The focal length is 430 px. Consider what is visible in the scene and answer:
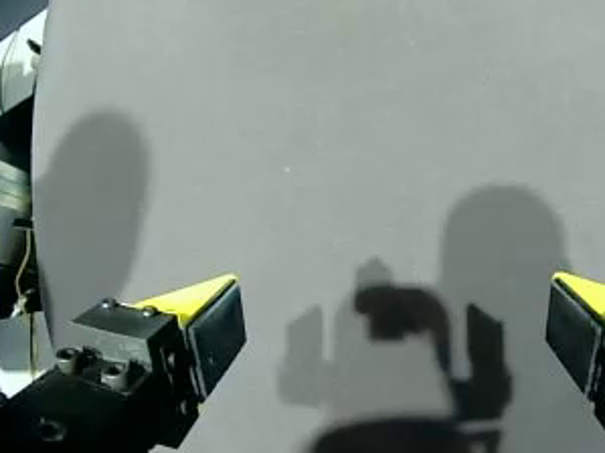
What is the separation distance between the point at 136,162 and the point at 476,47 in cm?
26.8

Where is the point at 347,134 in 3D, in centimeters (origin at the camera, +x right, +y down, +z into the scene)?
(2.9, -6.0, 27.3)

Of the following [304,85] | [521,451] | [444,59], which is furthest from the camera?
[304,85]

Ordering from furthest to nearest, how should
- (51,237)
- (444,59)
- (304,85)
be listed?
(51,237), (304,85), (444,59)

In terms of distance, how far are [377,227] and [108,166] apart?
0.223 metres

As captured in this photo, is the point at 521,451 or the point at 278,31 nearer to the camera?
the point at 521,451

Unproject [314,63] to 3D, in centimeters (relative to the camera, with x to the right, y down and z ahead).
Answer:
(0.6, -11.4, 28.7)

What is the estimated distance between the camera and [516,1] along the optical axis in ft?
0.816

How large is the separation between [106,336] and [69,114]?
348mm

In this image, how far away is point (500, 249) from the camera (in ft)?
0.774

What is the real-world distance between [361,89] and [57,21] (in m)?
0.366

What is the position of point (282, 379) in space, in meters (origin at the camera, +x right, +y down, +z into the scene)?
(-0.016, 0.099, 0.265)

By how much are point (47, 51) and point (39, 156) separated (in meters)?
0.122

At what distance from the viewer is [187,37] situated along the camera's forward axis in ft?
1.066

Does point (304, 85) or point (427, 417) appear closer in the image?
point (427, 417)

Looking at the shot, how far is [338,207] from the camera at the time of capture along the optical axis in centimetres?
26.9

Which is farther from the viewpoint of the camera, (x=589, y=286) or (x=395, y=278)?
(x=395, y=278)

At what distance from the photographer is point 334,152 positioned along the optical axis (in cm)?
27.4

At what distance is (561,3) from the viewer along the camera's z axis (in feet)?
0.781

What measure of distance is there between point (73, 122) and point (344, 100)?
254 millimetres

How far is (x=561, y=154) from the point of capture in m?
0.230

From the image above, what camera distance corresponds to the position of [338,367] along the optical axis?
25.6 cm

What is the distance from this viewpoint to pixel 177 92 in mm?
319
